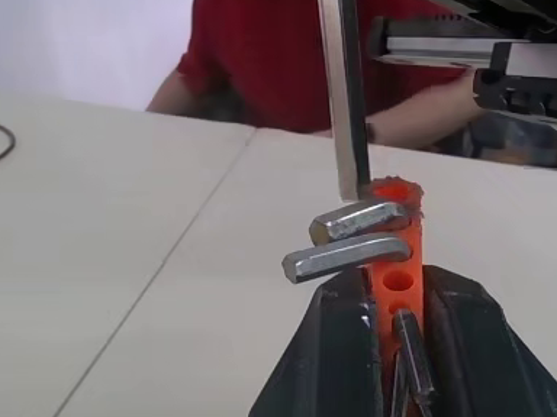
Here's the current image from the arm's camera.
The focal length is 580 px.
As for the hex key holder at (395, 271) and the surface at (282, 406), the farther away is the hex key holder at (395, 271).
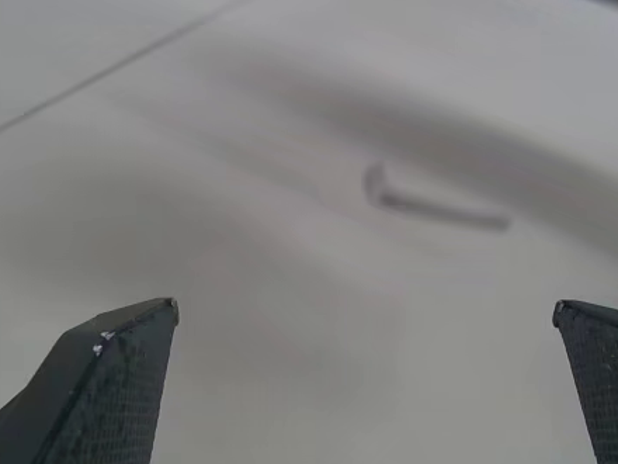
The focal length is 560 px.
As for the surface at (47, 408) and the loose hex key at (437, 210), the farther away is the loose hex key at (437, 210).
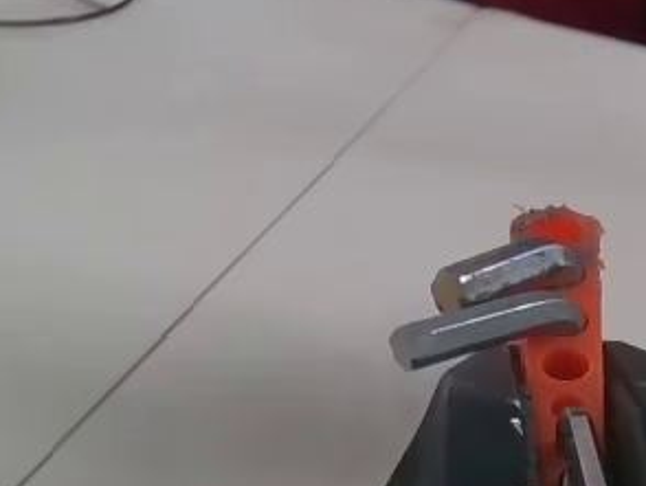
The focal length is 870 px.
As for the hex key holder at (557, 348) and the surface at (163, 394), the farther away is the surface at (163, 394).
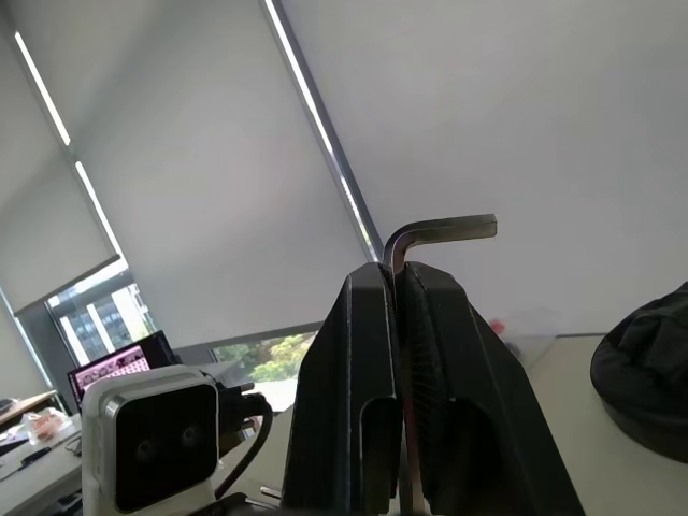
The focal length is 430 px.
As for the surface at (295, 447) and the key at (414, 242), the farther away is the key at (414, 242).
